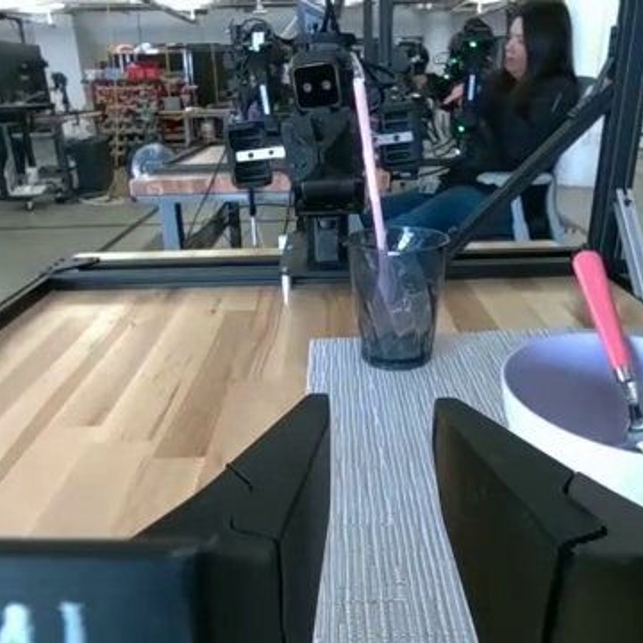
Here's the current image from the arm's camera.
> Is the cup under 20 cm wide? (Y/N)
Y
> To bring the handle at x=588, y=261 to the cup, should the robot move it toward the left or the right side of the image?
Left
